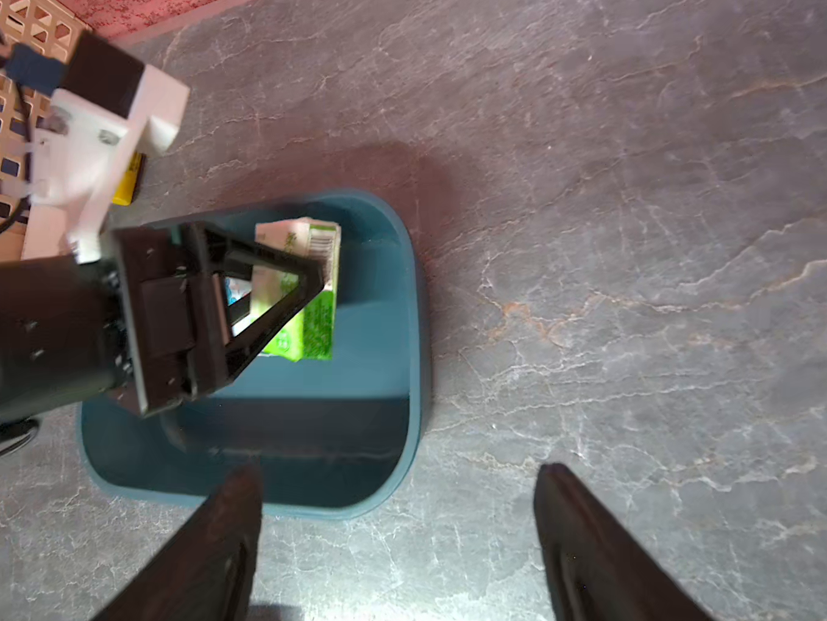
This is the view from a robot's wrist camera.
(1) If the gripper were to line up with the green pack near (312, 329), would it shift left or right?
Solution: left
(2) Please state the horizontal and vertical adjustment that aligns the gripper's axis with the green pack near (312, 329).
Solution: 5 centimetres to the left, then 5 centimetres down
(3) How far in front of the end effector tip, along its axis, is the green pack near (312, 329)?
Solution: 12 centimetres
